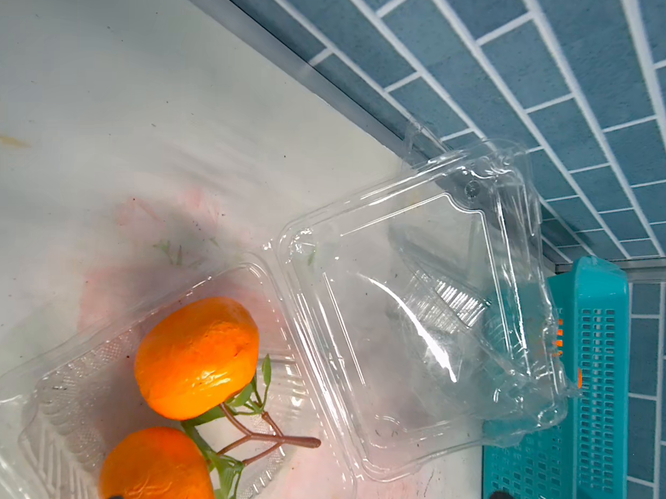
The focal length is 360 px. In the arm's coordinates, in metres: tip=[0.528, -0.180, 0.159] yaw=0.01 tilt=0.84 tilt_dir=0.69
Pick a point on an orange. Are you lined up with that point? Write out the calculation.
Orange: pixel (155, 469)
Spot straight below the gripper: (174, 416)
Gap right in the picture ≈ -0.008 m
Gap up in the picture ≈ -0.019 m
Picture right, in the arm's axes = (cos(yaw), sin(yaw)) = (cos(0.01), sin(0.01)) = (1.000, 0.010)
Picture up, in the arm's axes = (-sin(yaw), cos(yaw)) = (-0.010, 1.000)
Move = gap right × picture right + gap up × picture up = -0.008 × (1.000, 0.010) + (-0.019) × (-0.010, 1.000) = (-0.008, -0.019) m
Goal = tip + move = (0.528, -0.180) + (-0.008, -0.019) = (0.520, -0.199) m
Length of the move = √((-0.008)² + (-0.019)²) = 0.021 m
Lined up (within 0.02 m)? 0.021 ≥ 0.02, so no
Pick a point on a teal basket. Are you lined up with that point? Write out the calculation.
Teal basket: pixel (561, 471)
Spot straight below the gripper: (174, 416)
Gap right in the picture ≈ 0.383 m
Gap up in the picture ≈ -0.117 m
Picture right, in the arm's axes = (cos(yaw), sin(yaw)) = (cos(0.01), sin(0.01)) = (1.000, 0.010)
Picture up, in the arm's axes = (-sin(yaw), cos(yaw)) = (-0.010, 1.000)
Move = gap right × picture right + gap up × picture up = 0.383 × (1.000, 0.010) + (-0.117) × (-0.010, 1.000) = (0.384, -0.113) m
Goal = tip + move = (0.528, -0.180) + (0.384, -0.113) = (0.912, -0.293) m
Length of the move = √(0.384² + (-0.113)²) = 0.400 m
Lined up (within 0.02 m)? 0.400 ≥ 0.02, so no
